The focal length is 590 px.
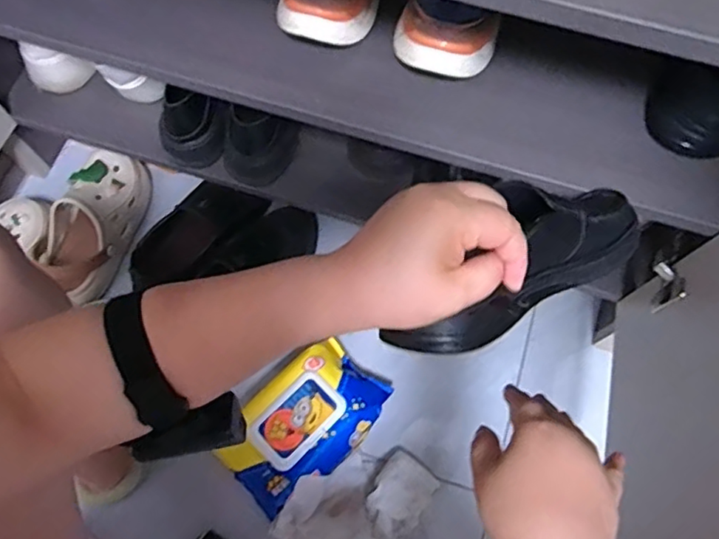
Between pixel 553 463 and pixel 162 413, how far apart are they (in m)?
0.225

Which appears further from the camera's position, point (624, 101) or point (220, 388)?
point (624, 101)

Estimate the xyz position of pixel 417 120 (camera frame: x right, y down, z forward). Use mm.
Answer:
(52, -136, 536)

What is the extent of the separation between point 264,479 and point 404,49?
0.497 m

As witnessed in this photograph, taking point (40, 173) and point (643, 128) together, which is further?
point (40, 173)

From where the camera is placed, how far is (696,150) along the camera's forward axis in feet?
1.722

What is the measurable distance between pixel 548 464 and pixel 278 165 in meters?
0.501

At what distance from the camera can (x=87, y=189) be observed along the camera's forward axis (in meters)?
0.809

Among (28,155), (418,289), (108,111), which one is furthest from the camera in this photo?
(28,155)

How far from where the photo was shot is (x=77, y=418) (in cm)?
33.7

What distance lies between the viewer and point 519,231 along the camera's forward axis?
1.053 ft

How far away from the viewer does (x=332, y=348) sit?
77.0 cm

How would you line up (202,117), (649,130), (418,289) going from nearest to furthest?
(418,289), (649,130), (202,117)

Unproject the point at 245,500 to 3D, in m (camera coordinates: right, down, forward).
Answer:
(-0.146, 0.297, 0.753)

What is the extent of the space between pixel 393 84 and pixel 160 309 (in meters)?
0.328

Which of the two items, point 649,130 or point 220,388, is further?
point 649,130

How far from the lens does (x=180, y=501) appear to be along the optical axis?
74.3 cm

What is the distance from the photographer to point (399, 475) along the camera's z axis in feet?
2.348

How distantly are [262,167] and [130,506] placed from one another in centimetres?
45.3

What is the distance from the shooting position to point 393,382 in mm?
798

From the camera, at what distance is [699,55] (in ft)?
1.143

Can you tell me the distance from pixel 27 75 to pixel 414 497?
0.726 meters

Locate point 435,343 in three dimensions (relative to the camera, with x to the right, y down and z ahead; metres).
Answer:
(0.045, 0.044, 0.349)
